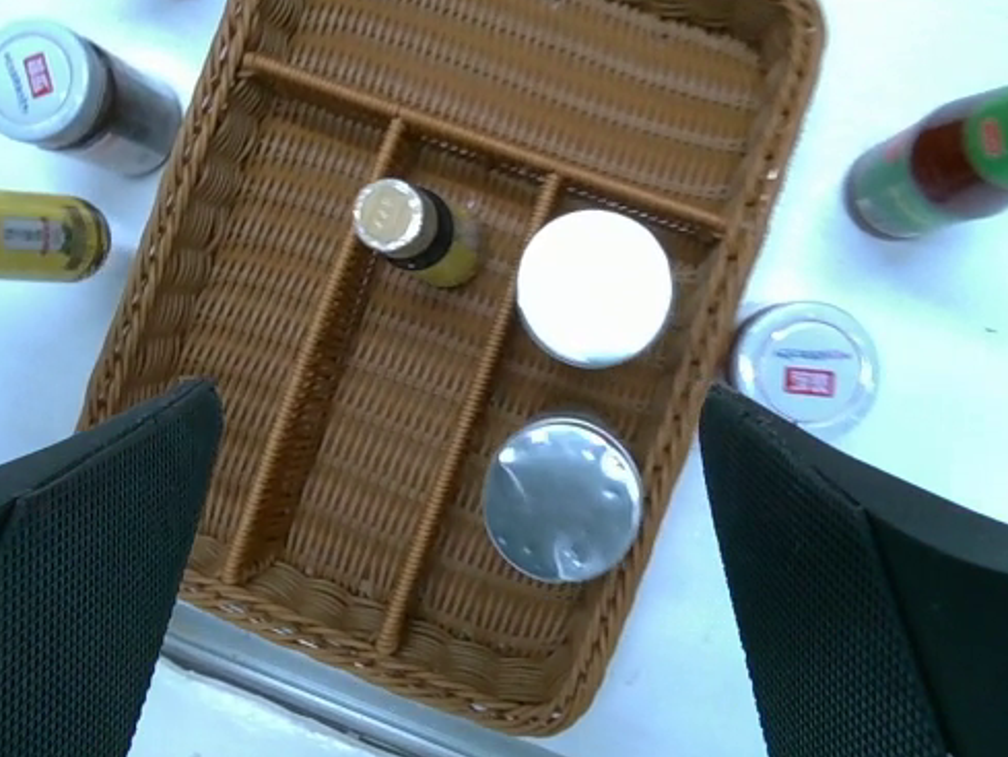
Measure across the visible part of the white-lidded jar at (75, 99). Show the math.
Physical span ≈ 5.5 cm
Edges: (59, 150), (94, 45)
Span in the image = √((94 - 59)² + (150 - 45)²) = 111 px
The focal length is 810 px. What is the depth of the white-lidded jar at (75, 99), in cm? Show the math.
Depth = focal length × physical span / span in the image = 810 × 5.5 / 111 = 40.1 cm
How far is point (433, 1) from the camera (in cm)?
46.1
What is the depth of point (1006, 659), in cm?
6.1
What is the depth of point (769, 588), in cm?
11.2
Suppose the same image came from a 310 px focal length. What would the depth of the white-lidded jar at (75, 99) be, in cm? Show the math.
Depth = focal length × physical span / span in the image = 310 × 5.5 / 111 = 15.4 cm
